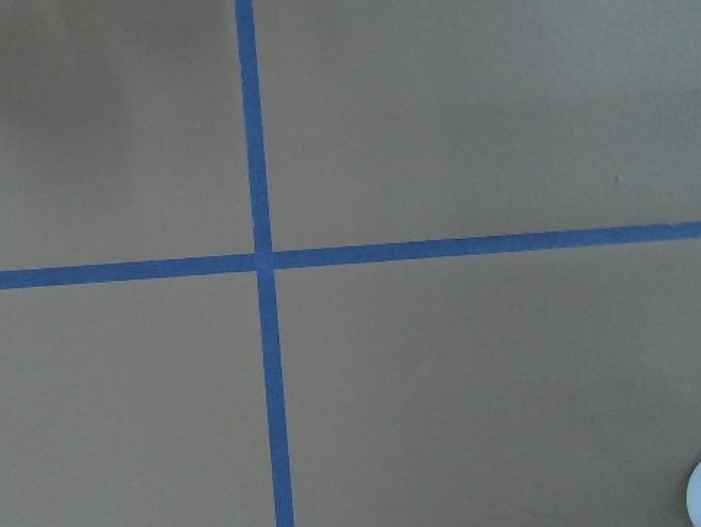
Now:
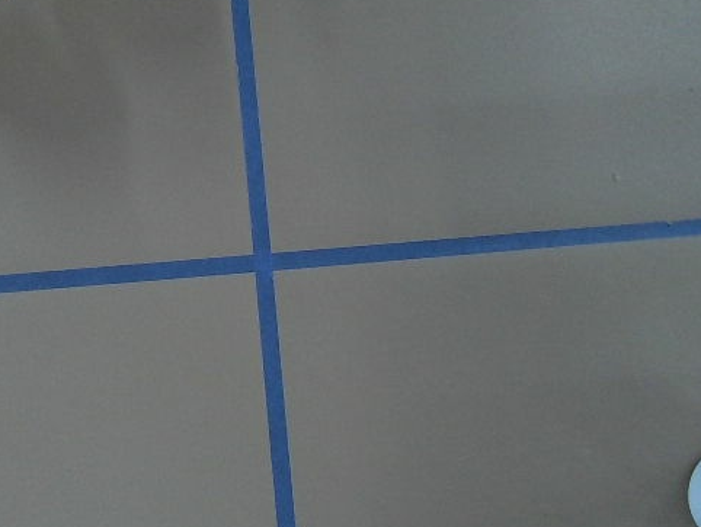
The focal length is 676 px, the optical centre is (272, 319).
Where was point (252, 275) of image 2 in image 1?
[253, 274]
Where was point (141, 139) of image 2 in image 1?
[144, 136]
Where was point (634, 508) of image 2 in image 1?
[633, 510]
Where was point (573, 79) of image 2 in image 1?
[577, 80]
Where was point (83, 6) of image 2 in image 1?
[86, 3]
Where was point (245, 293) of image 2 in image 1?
[246, 291]
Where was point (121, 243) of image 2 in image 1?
[123, 241]
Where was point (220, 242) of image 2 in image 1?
[221, 240]
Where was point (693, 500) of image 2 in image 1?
[691, 502]
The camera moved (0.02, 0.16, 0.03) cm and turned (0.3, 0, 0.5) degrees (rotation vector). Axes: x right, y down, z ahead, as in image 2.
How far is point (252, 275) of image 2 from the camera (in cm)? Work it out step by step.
In image 1: (253, 274)
Lens distortion: small
Corrected for the turn = (253, 274) rotated by (-0.3, 0, -0.5) degrees = (253, 278)
Shift in y = 278 − 275 = 3 px, too small to triangulate
Estimated depth ≈ 37.7 cm
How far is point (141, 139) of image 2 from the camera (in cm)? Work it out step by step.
In image 1: (144, 136)
Lens distortion: small
Corrected for the turn = (144, 136) rotated by (-0.3, 0, -0.5) degrees = (143, 141)
Shift in x = 143 − 141 = 2 px, too small to triangulate
Estimated depth ≈ 37.8 cm
